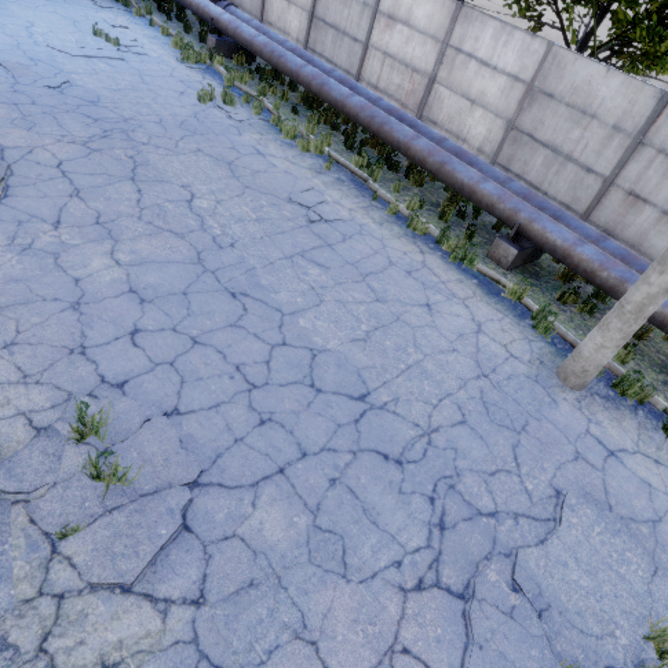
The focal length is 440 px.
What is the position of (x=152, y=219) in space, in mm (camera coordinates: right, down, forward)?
(-2844, -1797, 7103)

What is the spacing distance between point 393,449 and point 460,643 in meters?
1.91

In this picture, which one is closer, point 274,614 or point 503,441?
point 274,614

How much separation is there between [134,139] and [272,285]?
4.89 meters

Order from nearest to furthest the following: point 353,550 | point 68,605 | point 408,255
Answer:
1. point 68,605
2. point 353,550
3. point 408,255

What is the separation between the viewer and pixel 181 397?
483cm

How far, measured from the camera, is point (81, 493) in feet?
12.7

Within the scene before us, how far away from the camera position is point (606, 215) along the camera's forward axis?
1001cm

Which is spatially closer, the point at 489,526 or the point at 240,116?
the point at 489,526

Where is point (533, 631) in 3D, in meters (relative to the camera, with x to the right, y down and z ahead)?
(1.81, 2.69, 3.89)

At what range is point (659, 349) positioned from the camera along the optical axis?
8469mm

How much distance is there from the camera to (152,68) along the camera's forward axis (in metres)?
12.3

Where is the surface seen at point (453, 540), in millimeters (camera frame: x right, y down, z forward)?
(1221, 2092, 4396)

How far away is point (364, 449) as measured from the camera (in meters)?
4.93

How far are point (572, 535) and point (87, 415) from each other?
5.09m

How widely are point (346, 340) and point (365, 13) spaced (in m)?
12.4

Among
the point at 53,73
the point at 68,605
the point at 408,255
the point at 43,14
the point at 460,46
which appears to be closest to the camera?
the point at 68,605

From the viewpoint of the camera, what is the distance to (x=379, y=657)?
3505 millimetres

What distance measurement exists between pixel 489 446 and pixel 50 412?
4826mm

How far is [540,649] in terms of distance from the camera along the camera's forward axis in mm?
3794

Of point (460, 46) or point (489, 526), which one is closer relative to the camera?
point (489, 526)

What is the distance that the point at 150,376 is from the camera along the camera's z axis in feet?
16.2

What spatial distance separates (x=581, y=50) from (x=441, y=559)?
46.1 feet
